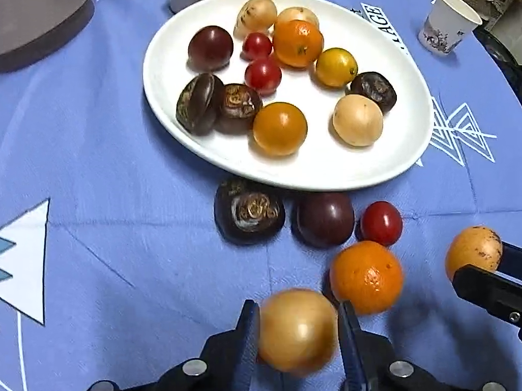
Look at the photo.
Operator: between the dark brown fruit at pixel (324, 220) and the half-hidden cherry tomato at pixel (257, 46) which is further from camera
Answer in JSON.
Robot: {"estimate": "half-hidden cherry tomato"}
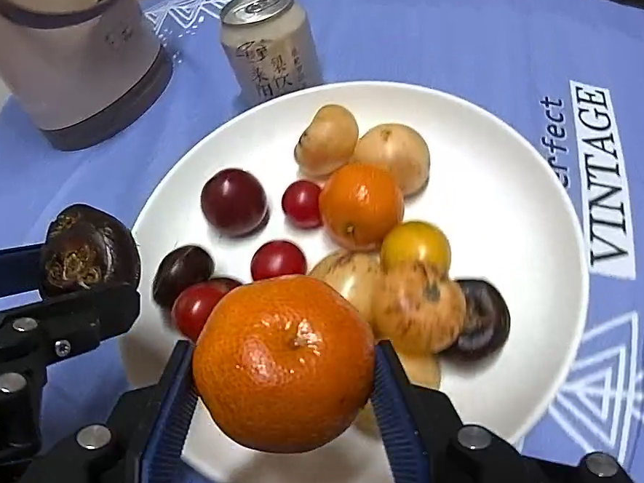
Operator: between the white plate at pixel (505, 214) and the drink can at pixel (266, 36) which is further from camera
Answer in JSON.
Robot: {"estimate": "drink can"}
